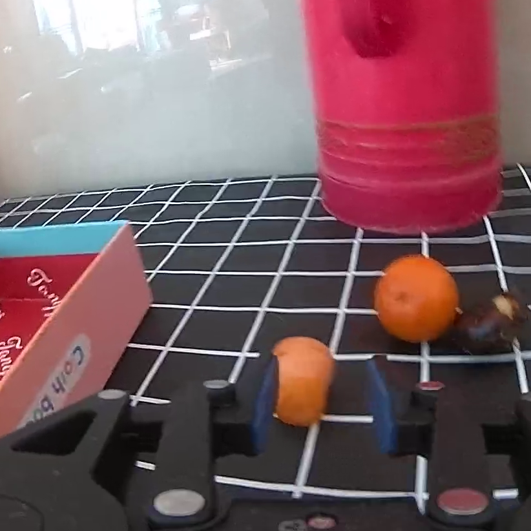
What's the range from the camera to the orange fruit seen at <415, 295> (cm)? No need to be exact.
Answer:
21
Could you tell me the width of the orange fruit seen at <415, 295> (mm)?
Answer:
39
